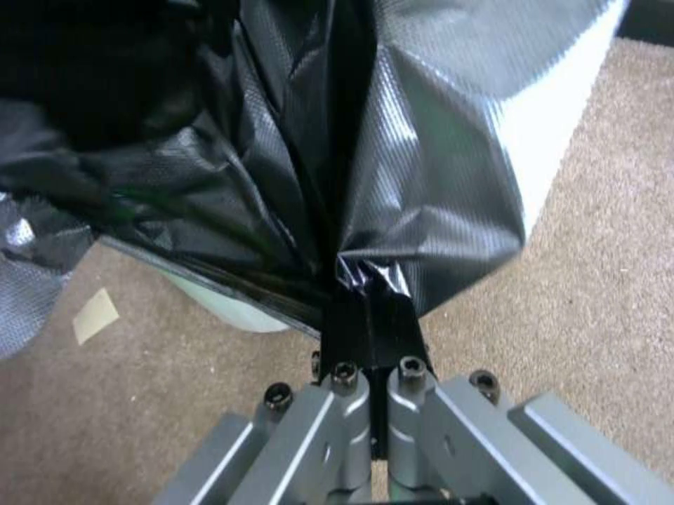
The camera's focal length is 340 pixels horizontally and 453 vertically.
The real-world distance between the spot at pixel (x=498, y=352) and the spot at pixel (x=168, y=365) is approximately 347 mm.
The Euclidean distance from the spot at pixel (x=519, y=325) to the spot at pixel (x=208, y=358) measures 333 mm.
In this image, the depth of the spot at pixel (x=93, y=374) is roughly 355 mm.
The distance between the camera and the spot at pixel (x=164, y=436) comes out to 340 mm.
